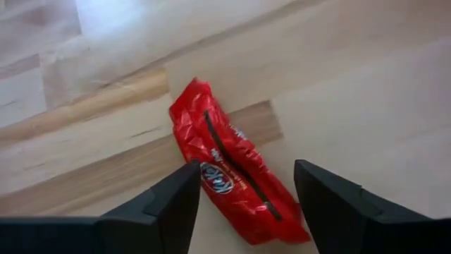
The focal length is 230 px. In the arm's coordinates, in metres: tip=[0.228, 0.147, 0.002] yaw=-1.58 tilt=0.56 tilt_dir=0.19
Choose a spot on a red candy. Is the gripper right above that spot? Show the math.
Red candy: at (232, 177)
Where the gripper would land: (248, 168)
Offset right in the image ≈ -0.008 m
Offset up in the image ≈ -0.004 m
Image right, in the arm's axes = (cos(yaw), sin(yaw)) = (cos(-1.58), sin(-1.58)) = (-0.009, -1.000)
Image up, in the arm's axes = (-sin(yaw), cos(yaw)) = (1.000, -0.009)
Move = offset right × image right + offset up × image up = -0.008 × (-0.009, -1.000) + (-0.004) × (1.000, -0.009) = (-0.004, 0.008) m
New position = tip + move = (0.228, 0.147) + (-0.004, 0.008) = (0.224, 0.155) m
Length of the move = √((-0.004)² + 0.008²) = 0.009 m
Lined up (within 0.02 m)? 0.009 < 0.02, so yes
